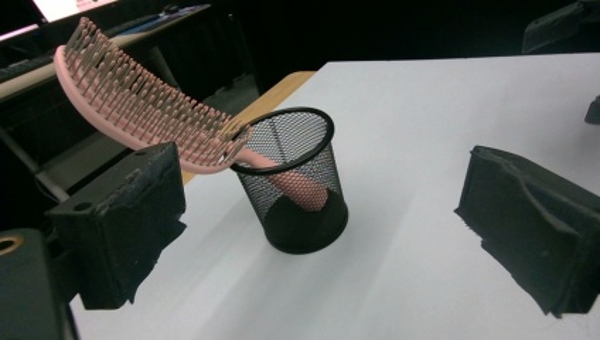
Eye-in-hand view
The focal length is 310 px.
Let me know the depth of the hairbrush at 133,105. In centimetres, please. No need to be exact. Looks like 18 centimeters.
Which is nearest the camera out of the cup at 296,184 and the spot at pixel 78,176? The cup at 296,184.
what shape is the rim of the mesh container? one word Round
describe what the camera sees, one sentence A pink hairbrush stands handle-down in a black mesh cup on a white tabletop, with dark gripper fingers on both sides of the view.
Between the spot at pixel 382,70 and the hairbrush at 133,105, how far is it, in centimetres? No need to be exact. Just about 45 centimeters.
